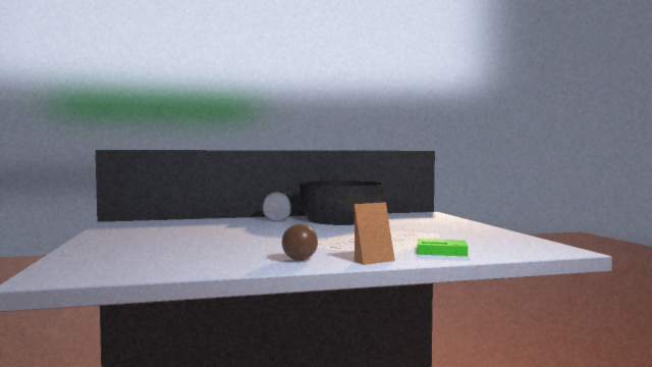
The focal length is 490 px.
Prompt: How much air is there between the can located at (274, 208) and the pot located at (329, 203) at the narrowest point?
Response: 25 mm

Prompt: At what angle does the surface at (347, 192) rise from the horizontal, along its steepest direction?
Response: 87°

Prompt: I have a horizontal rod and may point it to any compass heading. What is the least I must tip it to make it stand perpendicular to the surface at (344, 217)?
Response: 22°

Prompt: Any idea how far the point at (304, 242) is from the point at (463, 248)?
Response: 309 mm

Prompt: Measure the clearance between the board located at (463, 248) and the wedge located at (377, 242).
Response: 72 mm

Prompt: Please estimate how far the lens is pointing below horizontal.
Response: 4°

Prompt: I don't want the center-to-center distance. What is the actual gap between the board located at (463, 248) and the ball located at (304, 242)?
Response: 199 mm

